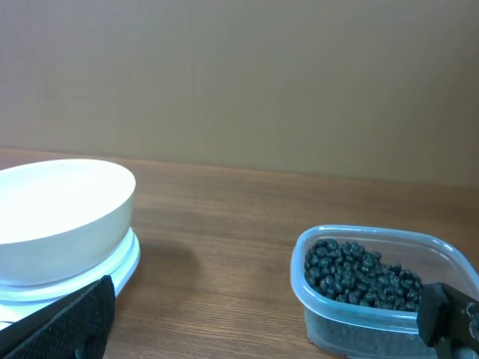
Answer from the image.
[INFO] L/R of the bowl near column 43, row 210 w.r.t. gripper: left
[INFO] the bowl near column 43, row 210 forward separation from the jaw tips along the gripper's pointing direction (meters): 0.245
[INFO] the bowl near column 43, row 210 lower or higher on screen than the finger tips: higher
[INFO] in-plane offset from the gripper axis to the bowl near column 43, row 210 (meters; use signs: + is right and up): (-0.264, -0.115)
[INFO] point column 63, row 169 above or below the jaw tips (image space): above
